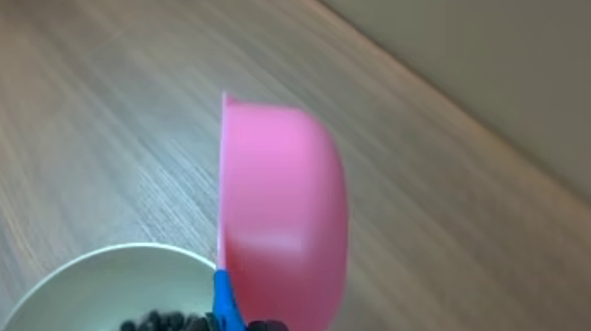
> What is the distance between pixel (x=114, y=184) and pixel (x=308, y=109), measured point to point, in centimetres? Roughly is fine.
19 cm
> which is nearer, pixel (x=308, y=109) or pixel (x=551, y=85)
pixel (x=551, y=85)
> need distance pixel (x=277, y=104) to pixel (x=41, y=68)
Measure in centimetres. Roughly is fine.
26 cm
> What distance is pixel (x=489, y=299) from the camera at, in centimetres? Roughly is fine.
40 cm
> Is pixel (x=41, y=68) nearer to the camera than pixel (x=31, y=253), or the other way round?
pixel (x=31, y=253)
> Tell me the distance between pixel (x=31, y=253) and pixel (x=551, y=85). Measure in centimetres. Roughly is fine.
42 cm
> How far is pixel (x=277, y=104) from me, looking through this camera, in centimetres? Roughly is fine.
51 cm
> depth of pixel (x=114, y=184)
Measure in centimetres. Roughly is fine.
47 cm
